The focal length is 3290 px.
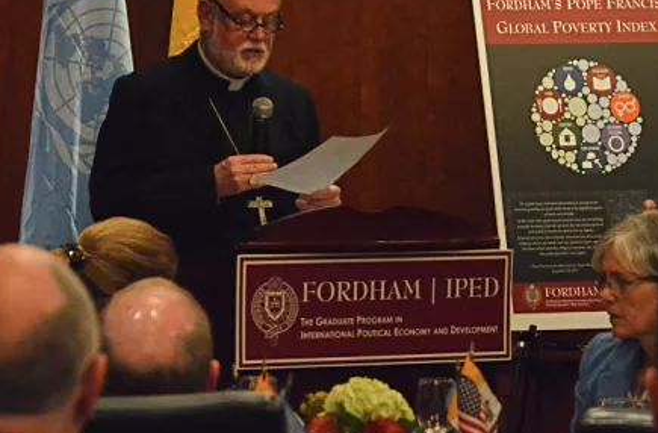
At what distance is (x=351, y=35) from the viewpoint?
12844 millimetres

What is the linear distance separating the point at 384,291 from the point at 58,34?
175 inches

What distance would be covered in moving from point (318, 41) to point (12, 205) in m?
1.35

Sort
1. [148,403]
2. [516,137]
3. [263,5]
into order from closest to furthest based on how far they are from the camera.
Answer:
[148,403] < [263,5] < [516,137]

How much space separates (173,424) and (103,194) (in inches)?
196

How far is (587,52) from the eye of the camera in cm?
1211

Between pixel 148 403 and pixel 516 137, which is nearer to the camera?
pixel 148 403

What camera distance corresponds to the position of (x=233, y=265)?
6.73 m

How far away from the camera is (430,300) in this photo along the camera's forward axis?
266 inches

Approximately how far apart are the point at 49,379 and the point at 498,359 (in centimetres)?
373

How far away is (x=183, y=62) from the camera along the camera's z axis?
9.64 m

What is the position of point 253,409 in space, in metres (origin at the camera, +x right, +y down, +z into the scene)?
(-0.09, 0.24, 4.08)

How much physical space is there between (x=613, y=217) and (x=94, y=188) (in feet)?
10.6

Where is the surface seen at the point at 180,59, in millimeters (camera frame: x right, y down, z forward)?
(-435, -459, 9656)

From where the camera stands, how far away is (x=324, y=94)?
1282 centimetres

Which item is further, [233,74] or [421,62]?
[421,62]

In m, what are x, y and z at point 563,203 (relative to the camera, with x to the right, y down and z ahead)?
(0.84, -0.05, 11.86)

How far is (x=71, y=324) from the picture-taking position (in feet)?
10.5

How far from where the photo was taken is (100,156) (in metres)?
9.27

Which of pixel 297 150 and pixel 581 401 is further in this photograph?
pixel 297 150

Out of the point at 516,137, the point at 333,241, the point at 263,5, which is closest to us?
the point at 333,241

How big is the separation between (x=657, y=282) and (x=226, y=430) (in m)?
3.40

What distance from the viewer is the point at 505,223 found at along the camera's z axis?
1179 cm
